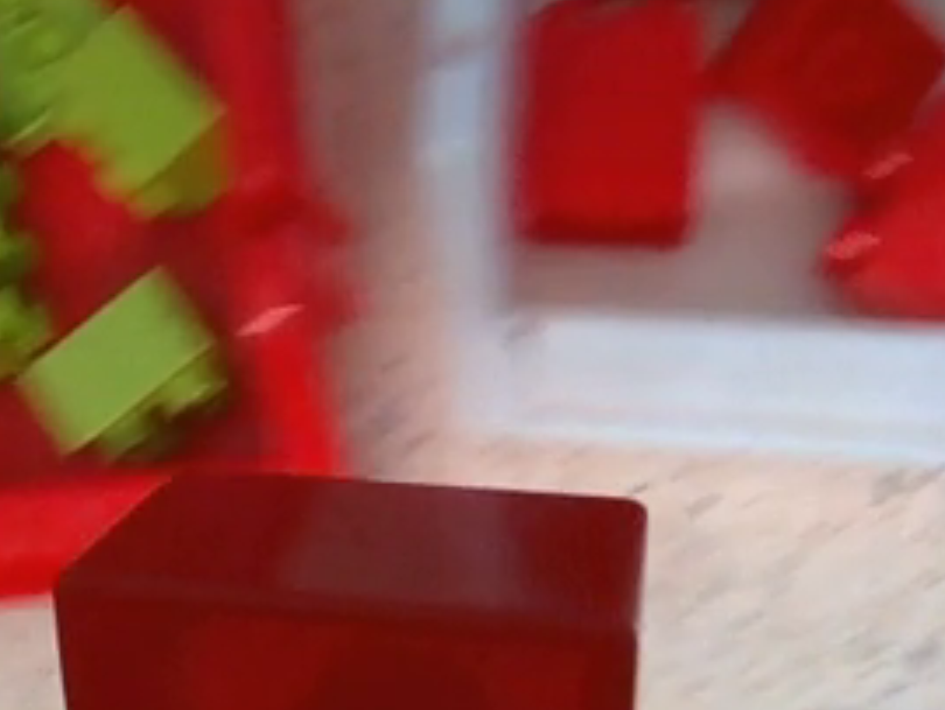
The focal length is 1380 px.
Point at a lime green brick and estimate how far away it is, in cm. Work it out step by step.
Location: (134, 368)
Endpoints: (52, 437), (201, 321)
Span in pixels = √((201 − 52)² + (437 − 321)²) = 189 px
Actual span ≈ 3.6 cm
Distance from the camera = focal length × actual span / span in pixels = 1380 × 3.6 / 189 = 26.3 cm
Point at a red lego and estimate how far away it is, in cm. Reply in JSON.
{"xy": [351, 697], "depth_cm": 6.5}
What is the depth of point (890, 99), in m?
0.248
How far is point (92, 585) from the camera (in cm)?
6.7
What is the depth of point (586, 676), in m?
0.063
